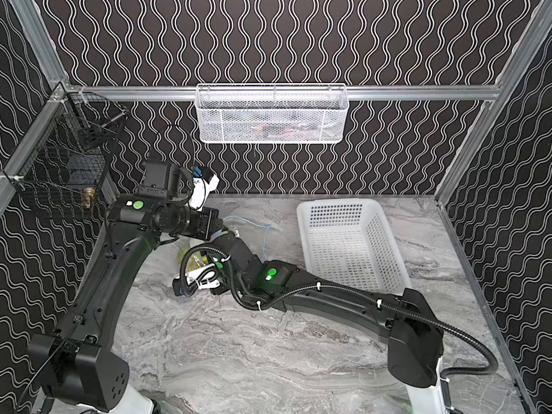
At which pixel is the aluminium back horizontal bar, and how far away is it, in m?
(72, 92), 0.927 m
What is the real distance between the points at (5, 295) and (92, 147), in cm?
42.9
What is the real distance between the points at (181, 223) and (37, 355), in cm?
31.0
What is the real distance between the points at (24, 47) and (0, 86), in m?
0.154
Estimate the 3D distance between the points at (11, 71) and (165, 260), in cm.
59.3
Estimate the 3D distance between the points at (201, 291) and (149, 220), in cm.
21.7
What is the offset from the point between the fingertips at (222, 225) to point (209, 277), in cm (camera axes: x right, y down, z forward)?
-1.8, 10.6, -8.7
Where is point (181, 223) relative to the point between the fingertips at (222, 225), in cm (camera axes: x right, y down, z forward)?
-6.2, -0.3, -13.5
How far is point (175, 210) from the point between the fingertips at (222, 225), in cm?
16.3
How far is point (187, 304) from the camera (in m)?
0.970
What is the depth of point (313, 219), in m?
1.102
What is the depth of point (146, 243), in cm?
52.3
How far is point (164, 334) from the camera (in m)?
0.912
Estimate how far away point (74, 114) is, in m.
0.958
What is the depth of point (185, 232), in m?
0.670
